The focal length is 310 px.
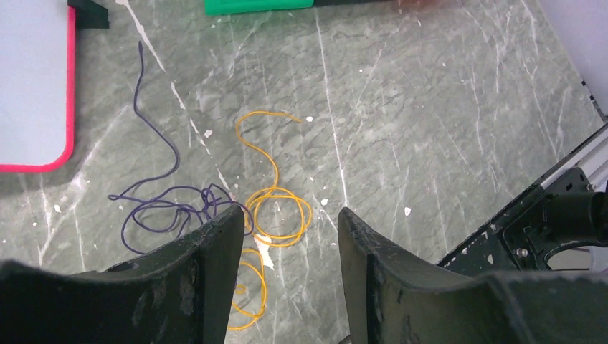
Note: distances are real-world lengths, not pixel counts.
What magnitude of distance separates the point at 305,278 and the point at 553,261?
1.154 ft

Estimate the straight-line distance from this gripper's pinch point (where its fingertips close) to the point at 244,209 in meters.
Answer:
0.174

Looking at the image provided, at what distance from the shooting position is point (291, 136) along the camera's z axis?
0.342 m

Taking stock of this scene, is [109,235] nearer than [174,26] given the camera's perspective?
Yes

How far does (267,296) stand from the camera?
30.6 cm

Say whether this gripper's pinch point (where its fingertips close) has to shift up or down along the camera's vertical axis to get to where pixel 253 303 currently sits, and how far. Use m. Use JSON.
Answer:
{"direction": "down", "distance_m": 0.109}

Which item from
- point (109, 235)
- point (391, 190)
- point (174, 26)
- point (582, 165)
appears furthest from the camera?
point (582, 165)

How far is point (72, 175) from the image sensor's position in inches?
10.73

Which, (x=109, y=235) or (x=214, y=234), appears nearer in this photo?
(x=214, y=234)

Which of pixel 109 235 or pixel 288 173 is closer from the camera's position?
pixel 109 235

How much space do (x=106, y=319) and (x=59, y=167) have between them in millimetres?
289

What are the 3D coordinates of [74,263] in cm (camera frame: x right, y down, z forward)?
(-19.6, 7.7, 26.2)

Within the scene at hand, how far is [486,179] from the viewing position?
41.7 cm

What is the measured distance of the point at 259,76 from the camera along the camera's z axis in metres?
0.342

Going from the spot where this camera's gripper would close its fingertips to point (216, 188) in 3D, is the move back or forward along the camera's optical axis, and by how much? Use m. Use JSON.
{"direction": "forward", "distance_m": 0.159}

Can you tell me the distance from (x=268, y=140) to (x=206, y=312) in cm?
25.6

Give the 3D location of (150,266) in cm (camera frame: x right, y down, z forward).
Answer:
(-3.7, 2.3, 7.5)

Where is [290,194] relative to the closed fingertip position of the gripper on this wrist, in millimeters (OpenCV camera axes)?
(-7, 5, 181)

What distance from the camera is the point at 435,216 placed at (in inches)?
15.05

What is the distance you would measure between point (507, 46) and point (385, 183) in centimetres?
32.2

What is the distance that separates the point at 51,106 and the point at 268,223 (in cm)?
21.4

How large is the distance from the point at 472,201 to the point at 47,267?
1.520ft

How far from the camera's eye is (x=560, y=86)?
500 millimetres

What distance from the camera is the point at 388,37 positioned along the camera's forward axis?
40.7cm

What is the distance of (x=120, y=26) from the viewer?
12.04 inches

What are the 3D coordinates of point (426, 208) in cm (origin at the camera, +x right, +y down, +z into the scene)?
(15.2, 4.2, 38.0)

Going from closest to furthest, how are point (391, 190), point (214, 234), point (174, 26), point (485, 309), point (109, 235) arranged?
point (485, 309) → point (214, 234) → point (109, 235) → point (174, 26) → point (391, 190)
